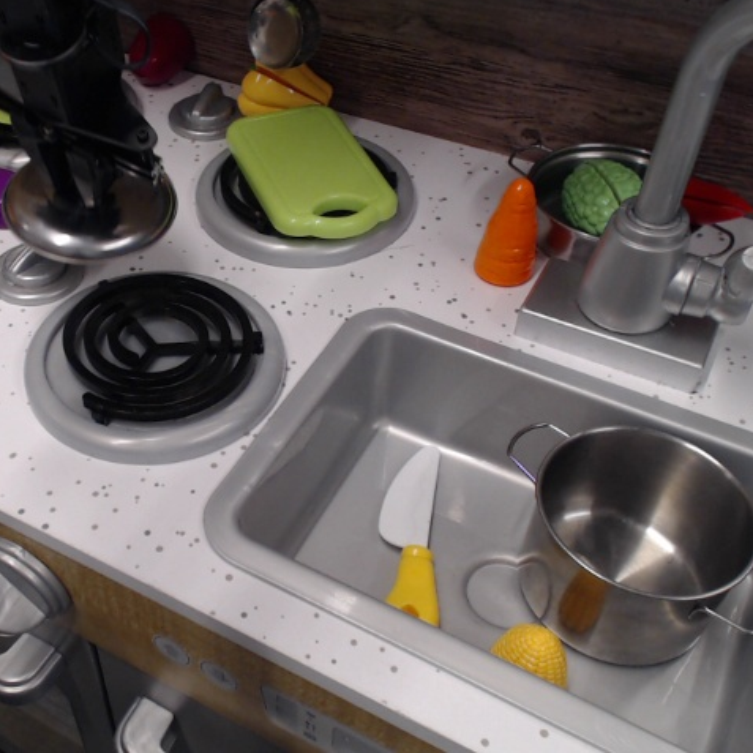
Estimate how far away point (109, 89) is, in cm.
44.0
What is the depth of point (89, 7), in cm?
38.6
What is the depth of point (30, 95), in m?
0.423
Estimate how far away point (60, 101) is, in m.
0.415
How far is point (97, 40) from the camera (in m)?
0.414
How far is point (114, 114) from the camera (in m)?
0.433
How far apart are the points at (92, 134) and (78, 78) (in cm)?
2.6
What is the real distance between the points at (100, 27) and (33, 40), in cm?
3.6
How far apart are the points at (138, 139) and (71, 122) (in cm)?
3.0
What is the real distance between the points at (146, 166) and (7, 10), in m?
0.093
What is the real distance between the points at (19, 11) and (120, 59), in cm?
7.1
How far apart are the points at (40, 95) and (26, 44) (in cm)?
3.0
